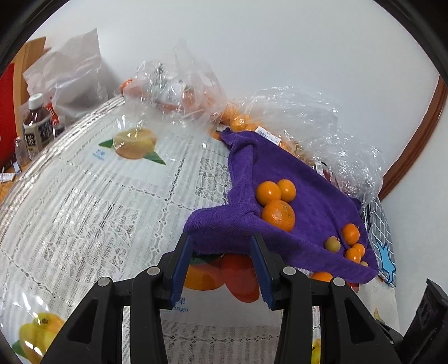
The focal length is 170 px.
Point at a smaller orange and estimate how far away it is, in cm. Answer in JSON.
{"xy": [287, 186], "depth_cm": 23.2}
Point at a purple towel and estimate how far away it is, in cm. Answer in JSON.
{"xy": [221, 229], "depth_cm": 14.1}
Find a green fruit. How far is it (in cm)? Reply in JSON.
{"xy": [332, 244], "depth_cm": 20.8}
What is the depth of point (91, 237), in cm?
10.5
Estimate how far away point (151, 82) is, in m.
0.20
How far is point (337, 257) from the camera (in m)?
0.17
